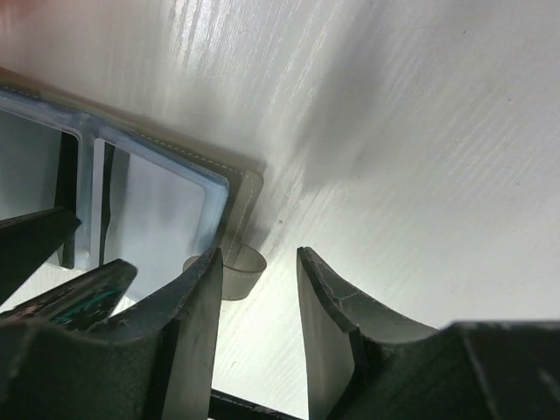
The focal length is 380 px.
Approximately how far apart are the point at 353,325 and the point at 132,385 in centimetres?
4.1

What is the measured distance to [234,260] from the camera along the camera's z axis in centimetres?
18.5

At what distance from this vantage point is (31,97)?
0.498 feet

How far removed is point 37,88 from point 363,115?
5.38 inches

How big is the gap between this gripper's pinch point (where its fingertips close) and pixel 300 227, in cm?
3.8

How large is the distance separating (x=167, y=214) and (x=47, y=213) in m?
0.05

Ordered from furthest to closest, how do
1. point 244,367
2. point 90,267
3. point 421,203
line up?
point 244,367 > point 90,267 > point 421,203

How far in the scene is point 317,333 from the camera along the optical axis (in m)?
0.09

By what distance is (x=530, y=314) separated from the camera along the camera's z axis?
195 mm

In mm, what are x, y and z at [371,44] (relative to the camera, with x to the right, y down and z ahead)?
(32, -58, 133)

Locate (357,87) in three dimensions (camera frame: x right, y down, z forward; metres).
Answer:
(0.029, -0.045, 0.142)

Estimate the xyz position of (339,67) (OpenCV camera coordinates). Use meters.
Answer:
(0.021, -0.052, 0.139)

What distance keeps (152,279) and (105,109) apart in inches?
3.45

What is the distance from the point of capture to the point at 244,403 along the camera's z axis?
0.917 feet

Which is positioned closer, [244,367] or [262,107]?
[262,107]

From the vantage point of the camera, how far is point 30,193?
0.17 m

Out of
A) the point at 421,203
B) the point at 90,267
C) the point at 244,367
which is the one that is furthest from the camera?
the point at 244,367

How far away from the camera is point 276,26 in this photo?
5.24 inches

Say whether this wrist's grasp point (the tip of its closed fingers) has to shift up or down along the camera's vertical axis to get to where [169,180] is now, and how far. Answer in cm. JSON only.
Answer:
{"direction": "up", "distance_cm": 3.0}

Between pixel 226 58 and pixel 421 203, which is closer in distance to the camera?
pixel 226 58

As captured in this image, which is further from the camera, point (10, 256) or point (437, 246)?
point (437, 246)

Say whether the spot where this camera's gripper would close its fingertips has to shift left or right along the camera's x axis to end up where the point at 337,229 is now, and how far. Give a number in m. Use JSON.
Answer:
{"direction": "right", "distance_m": 0.035}

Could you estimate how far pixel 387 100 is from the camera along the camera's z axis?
14.3 centimetres

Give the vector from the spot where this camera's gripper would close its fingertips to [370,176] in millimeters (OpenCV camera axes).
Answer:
(47, -32, 13)

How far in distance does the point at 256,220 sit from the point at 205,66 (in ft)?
0.24

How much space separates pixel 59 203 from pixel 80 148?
1.35 inches

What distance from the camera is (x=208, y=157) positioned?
0.541ft
